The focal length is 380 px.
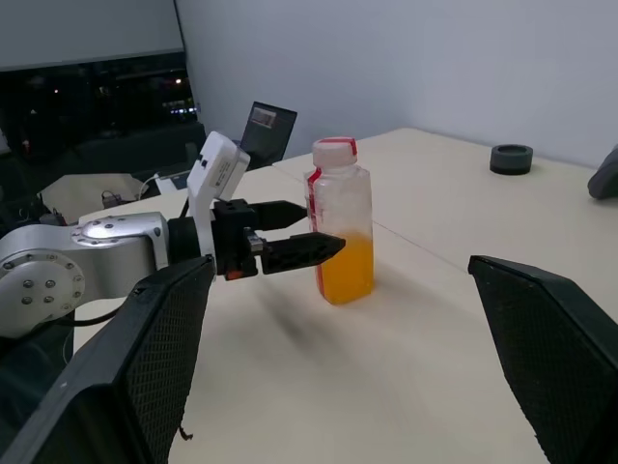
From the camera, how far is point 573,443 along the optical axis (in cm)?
6.6

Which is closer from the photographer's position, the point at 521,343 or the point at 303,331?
the point at 521,343

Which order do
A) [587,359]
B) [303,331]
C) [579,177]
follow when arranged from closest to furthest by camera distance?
[587,359], [303,331], [579,177]

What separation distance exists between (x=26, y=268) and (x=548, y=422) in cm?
26.7

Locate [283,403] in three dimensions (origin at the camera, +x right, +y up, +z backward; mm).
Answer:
(-15, -129, -283)

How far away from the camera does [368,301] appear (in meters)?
0.37

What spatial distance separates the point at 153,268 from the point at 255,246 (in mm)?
74

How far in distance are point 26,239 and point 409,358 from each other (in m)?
0.29

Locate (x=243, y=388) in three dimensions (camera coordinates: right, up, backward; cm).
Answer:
(-4.8, -12.4, -29.9)

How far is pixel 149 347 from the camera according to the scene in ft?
0.21

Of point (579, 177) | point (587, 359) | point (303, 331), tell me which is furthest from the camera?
point (579, 177)

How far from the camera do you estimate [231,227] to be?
0.954 ft

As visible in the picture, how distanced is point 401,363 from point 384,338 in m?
0.03

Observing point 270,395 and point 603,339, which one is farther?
point 270,395

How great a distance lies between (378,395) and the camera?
0.28 m

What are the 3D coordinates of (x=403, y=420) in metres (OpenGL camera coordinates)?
(0.069, -0.131, -0.260)

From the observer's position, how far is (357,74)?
887mm

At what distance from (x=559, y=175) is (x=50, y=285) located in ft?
2.12

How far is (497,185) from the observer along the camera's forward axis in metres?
0.56

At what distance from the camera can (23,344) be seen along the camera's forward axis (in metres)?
0.25

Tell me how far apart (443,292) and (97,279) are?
0.994ft

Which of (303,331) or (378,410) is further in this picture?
(303,331)

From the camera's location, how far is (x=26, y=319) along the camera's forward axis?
23.7cm
